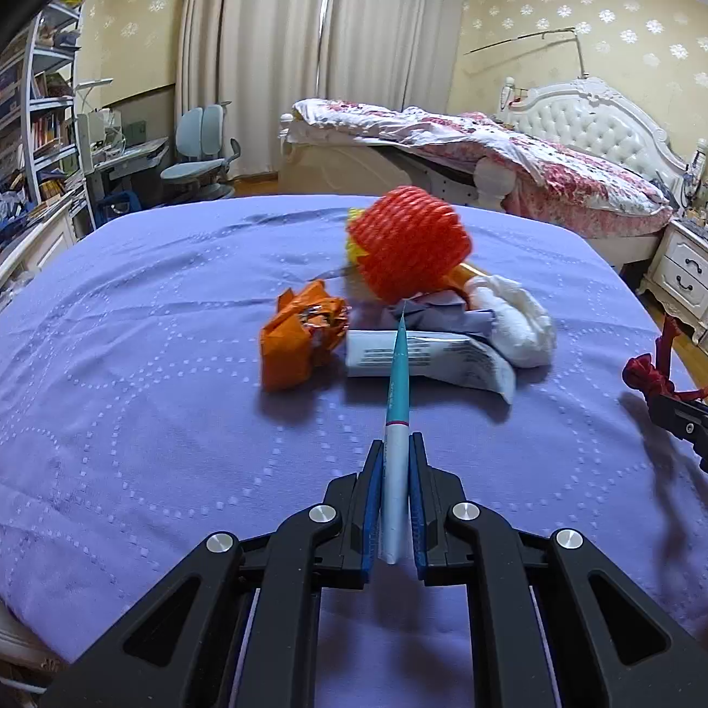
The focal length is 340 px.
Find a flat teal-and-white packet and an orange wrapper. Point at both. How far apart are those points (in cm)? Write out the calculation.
Flat teal-and-white packet: pixel (398, 392), depth ≈ 12.4 cm
Orange wrapper: pixel (298, 338), depth ≈ 15.4 cm
Difference in the image plane ≈ 5.2 cm
Depth difference = 15.4 - 12.4 = 3.0 cm
Total distance = √(difference in the image plane² + depth difference²) = √(5.2² + 3.0²) = 6.0 cm
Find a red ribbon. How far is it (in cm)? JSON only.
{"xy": [652, 375], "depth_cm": 16.3}
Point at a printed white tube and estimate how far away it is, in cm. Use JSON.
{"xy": [435, 361], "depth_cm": 17.0}
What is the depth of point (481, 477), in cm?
14.6
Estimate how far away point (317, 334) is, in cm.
15.4
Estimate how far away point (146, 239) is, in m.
0.300
